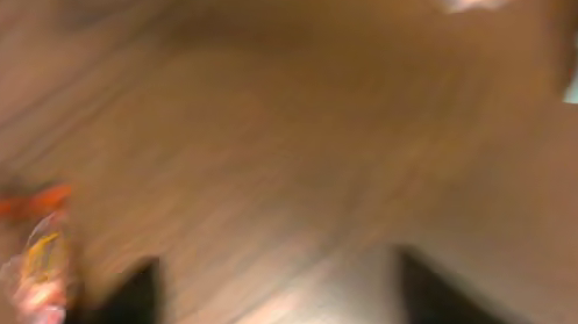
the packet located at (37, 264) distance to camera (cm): 25
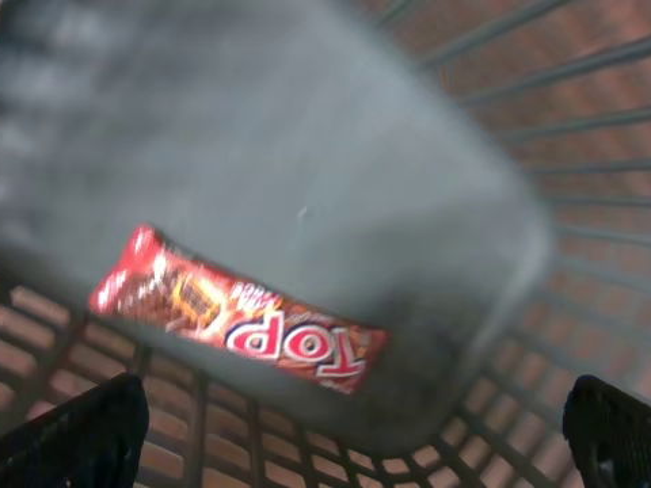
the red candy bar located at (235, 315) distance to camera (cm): 27
